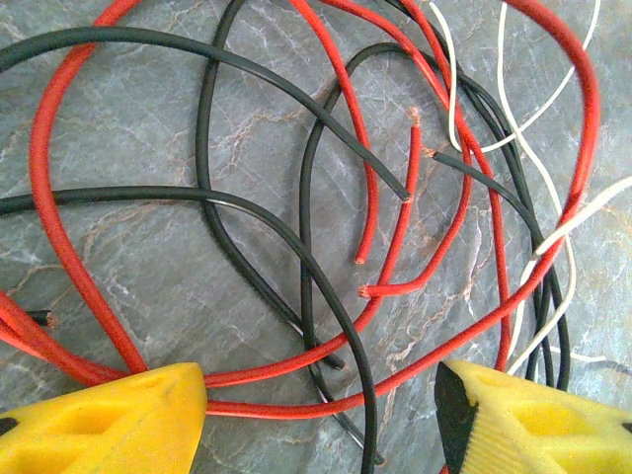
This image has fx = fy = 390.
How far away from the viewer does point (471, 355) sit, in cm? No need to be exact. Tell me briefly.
Close to 16 centimetres.
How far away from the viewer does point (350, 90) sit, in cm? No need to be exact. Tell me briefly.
Close to 13 centimetres.
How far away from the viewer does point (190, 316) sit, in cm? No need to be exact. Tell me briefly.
Close to 10 centimetres.
